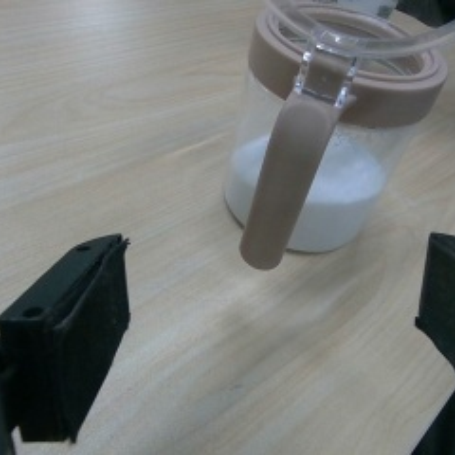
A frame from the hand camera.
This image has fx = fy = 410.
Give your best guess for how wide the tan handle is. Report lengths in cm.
Approx. 1.8 centimeters.
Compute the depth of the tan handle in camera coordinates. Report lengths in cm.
Approx. 13.0 centimeters.
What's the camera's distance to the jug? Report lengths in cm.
Approx. 12.9 centimeters.
